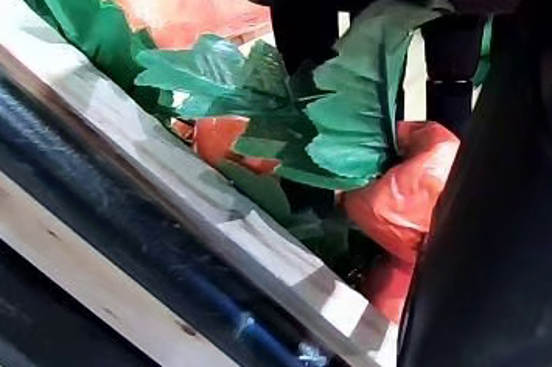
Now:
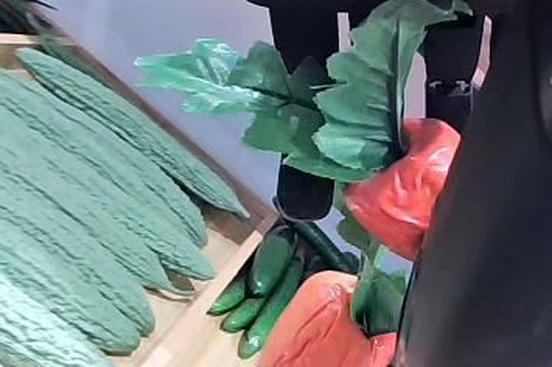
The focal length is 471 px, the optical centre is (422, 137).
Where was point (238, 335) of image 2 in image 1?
hidden
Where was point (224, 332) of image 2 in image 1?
out of view
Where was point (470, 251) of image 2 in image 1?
on the gripper
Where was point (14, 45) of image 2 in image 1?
out of view
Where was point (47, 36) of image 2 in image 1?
out of view
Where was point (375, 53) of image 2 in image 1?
moved
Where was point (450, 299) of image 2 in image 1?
on the gripper
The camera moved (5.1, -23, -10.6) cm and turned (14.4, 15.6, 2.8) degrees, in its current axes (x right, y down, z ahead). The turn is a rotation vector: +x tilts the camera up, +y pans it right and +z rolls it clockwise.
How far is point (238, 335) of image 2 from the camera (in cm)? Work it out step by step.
Match in image 1: hidden, so can't triangulate
Depth ≈ 52.9 cm
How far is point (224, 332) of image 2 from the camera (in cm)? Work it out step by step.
Match in image 1: out of view, so can't triangulate
Depth ≈ 51.9 cm
